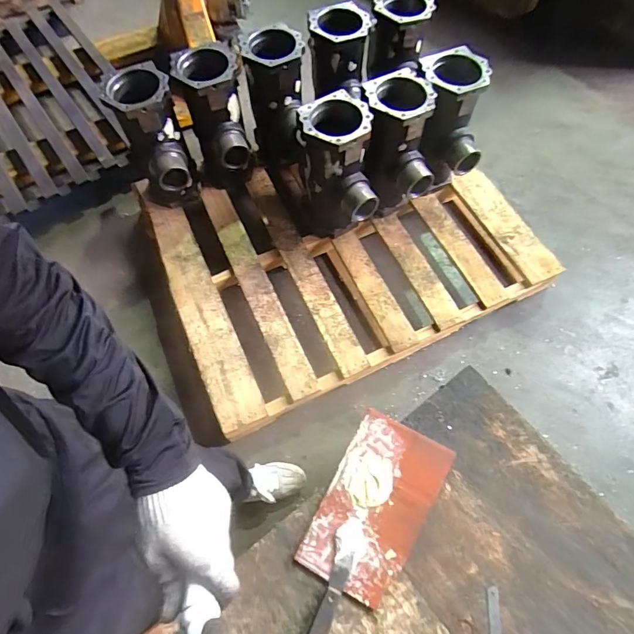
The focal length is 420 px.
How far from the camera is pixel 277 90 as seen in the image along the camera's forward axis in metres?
1.285

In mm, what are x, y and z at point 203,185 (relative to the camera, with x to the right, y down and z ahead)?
(-417, -484, 1559)

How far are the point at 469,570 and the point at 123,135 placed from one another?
182.5 centimetres

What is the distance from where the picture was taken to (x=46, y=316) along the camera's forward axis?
334 mm

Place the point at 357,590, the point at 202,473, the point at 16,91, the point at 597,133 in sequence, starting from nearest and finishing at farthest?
the point at 202,473, the point at 357,590, the point at 597,133, the point at 16,91

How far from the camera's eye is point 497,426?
0.819 metres

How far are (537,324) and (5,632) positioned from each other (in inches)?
57.97

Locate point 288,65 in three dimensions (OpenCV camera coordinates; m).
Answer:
(-0.082, -0.723, 1.219)

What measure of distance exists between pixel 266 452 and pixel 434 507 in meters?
0.654

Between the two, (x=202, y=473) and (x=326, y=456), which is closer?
(x=202, y=473)

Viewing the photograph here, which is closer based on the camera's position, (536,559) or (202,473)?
(202,473)

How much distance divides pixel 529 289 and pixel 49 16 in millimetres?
2565

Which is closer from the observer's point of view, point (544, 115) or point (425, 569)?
point (425, 569)

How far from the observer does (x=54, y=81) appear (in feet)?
6.264

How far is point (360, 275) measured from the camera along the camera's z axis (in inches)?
54.27

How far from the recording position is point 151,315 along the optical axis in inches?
62.18

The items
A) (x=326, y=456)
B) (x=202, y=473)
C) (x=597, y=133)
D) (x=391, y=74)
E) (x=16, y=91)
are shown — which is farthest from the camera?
(x=16, y=91)

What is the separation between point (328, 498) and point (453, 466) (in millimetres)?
242

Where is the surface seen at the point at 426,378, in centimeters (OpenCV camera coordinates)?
(35.2, 19.7, 136.4)

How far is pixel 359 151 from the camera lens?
1124 millimetres

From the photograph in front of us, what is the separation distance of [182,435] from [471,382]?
64.1cm

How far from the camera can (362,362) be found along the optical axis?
126.0 centimetres

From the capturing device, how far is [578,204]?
1560 millimetres
